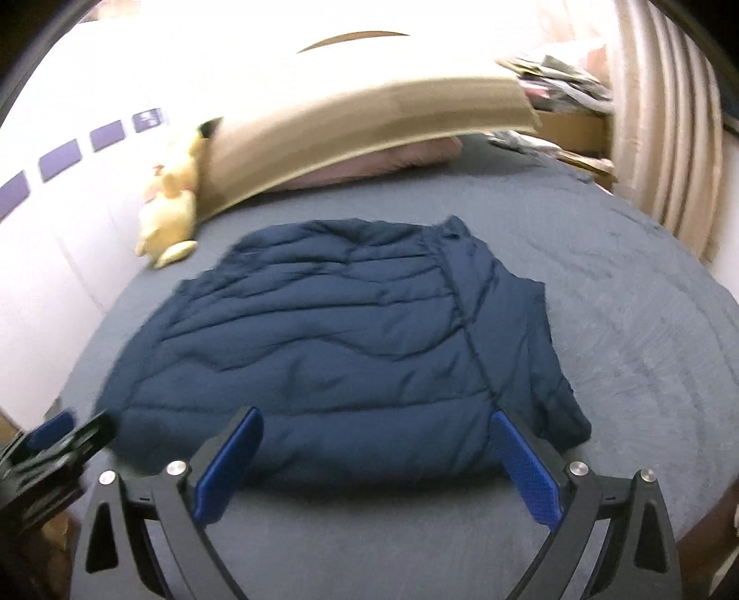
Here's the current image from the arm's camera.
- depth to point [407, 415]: 7.3 inches
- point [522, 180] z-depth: 20.6 inches
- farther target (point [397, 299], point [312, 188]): point [312, 188]
